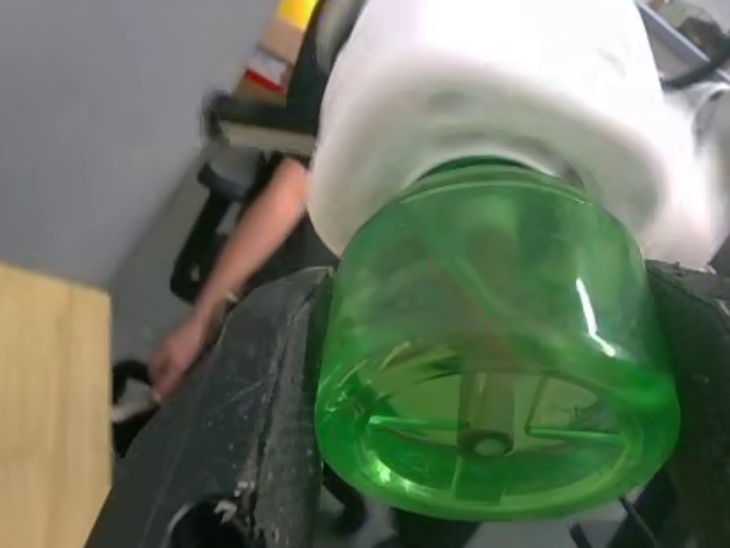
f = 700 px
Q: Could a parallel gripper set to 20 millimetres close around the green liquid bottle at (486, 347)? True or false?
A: False.
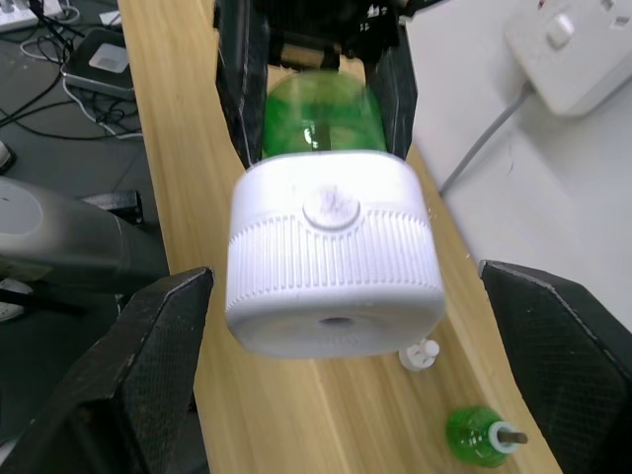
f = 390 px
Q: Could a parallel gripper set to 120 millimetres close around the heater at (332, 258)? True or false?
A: True.
